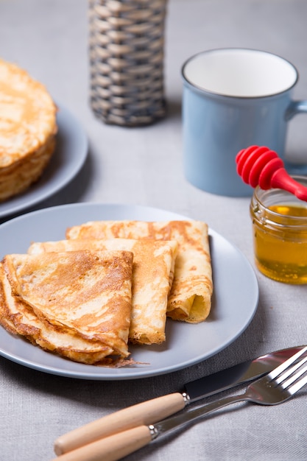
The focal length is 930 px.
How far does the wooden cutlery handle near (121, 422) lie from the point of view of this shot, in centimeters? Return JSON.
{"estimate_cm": 55.6}
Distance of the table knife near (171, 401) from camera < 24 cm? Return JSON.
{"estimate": false}
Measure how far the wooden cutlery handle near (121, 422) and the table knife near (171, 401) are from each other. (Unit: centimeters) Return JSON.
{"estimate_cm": 3.7}
